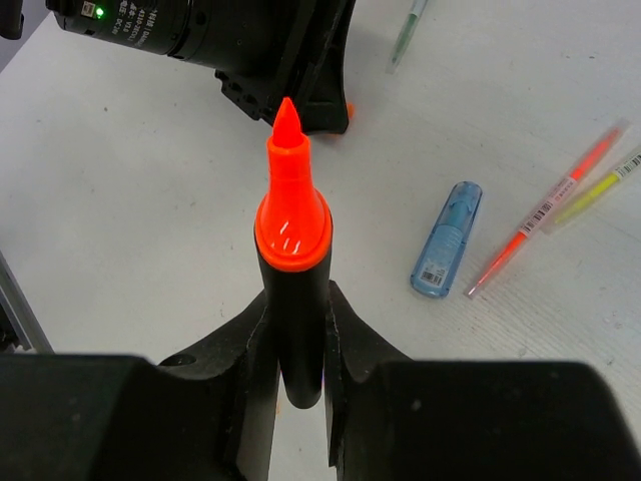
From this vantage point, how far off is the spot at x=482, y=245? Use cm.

approx. 27.1 centimeters

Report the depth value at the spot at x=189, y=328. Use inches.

approx. 13.3 inches

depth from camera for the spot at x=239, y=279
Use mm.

approx. 332 millimeters

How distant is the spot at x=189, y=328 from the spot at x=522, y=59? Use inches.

approx. 13.5 inches

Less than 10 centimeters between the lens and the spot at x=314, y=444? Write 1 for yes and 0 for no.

0

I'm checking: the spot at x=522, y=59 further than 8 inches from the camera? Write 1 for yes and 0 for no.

1

